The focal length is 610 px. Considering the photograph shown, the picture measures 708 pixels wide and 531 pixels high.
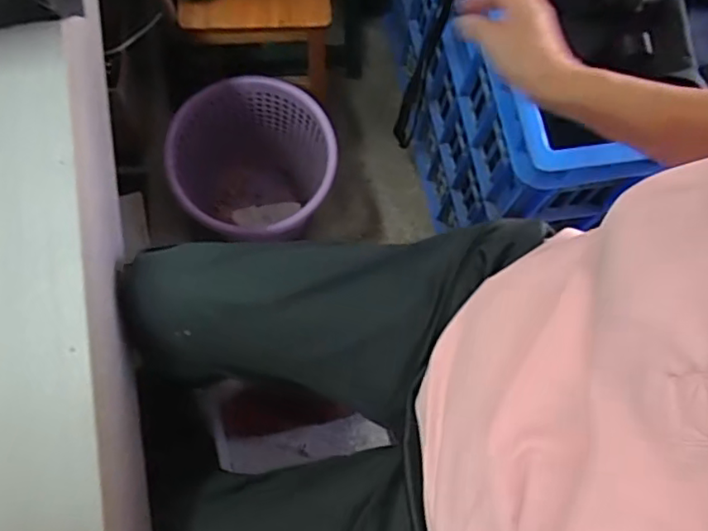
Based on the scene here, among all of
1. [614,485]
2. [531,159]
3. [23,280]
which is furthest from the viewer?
[531,159]

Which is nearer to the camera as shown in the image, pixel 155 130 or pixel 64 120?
pixel 64 120

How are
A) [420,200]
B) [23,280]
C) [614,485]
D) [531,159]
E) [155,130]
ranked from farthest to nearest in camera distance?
[420,200] > [155,130] > [531,159] > [23,280] > [614,485]

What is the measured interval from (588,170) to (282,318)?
0.389 m

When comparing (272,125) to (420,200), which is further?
(420,200)

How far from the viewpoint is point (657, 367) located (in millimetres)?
280

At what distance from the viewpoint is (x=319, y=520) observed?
1.637ft

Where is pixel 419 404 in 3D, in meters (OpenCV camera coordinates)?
(0.054, 0.114, 0.500)

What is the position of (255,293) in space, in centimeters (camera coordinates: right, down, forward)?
(-8.3, 2.3, 50.8)

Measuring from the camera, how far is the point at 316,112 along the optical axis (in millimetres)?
1008

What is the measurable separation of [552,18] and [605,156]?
0.178 meters

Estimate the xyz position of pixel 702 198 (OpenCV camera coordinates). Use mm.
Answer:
(170, -33, 301)

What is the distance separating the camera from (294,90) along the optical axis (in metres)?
1.005

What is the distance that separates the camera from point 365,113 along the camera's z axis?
1.352 meters

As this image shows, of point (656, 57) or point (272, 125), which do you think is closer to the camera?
point (656, 57)

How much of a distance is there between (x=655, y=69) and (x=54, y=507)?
2.396 feet

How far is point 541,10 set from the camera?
0.539 metres

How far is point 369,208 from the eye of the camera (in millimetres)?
1263

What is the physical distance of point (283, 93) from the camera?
101.0cm

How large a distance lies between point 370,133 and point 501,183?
60.5cm

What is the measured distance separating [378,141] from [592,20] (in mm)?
655

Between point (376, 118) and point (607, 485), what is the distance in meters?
1.156

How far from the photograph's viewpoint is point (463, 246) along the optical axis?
53.4 centimetres
